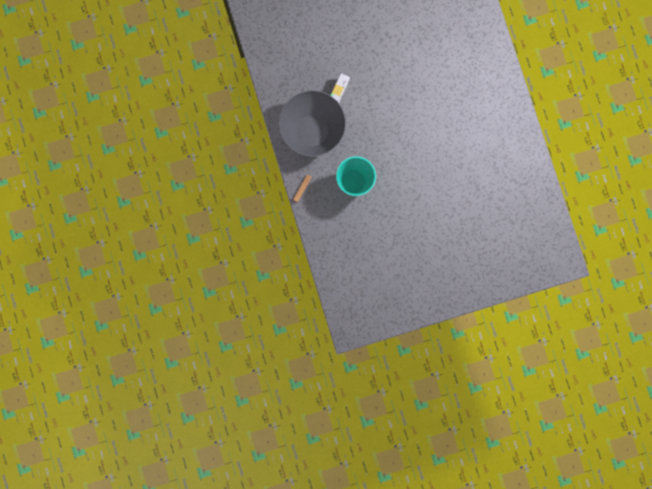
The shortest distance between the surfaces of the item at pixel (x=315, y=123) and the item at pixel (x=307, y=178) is 1.8 in.
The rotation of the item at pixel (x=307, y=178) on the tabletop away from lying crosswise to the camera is 61°.
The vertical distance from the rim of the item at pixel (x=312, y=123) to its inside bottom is 2.4 in.
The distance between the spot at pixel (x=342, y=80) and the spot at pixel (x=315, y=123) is 4.3 in.
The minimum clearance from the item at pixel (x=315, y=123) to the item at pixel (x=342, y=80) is 0.5 in.
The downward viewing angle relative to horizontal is 86°.
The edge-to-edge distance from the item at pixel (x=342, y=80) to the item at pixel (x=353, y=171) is 5.4 in.
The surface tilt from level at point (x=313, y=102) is 57°.
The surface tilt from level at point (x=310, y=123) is 0°.
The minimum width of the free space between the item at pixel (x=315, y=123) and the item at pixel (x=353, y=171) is 1.4 in.
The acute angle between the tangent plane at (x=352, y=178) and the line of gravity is 90°.
